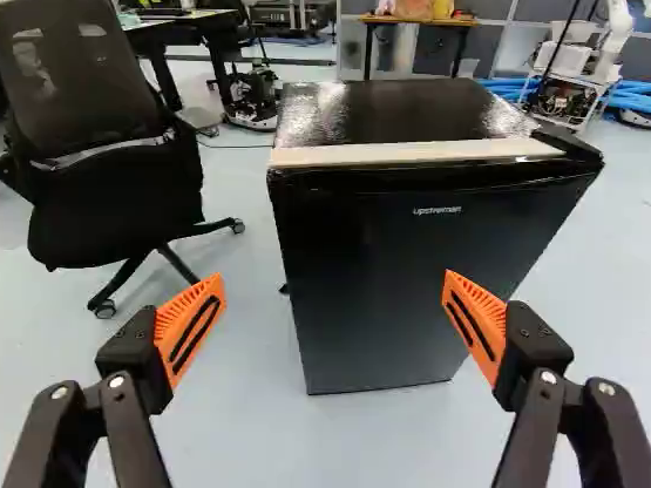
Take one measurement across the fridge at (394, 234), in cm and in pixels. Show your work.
Physical size ≈ 44.5 cm
Edges: (280, 241), (560, 226)
Size in the image = √((560 - 280)² + (241 - 226)²) = 280 px
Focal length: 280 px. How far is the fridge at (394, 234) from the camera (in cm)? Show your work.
Depth = focal length · physical size / size in the image = 280 · 44.5 / 280 = 44.5 cm
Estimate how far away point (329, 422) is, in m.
0.82
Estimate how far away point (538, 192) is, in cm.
39.5
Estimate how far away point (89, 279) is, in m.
1.20
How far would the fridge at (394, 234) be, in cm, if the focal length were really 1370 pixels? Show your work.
Depth = focal length · physical size / size in the image = 1370 · 44.5 / 280 = 217.7 cm
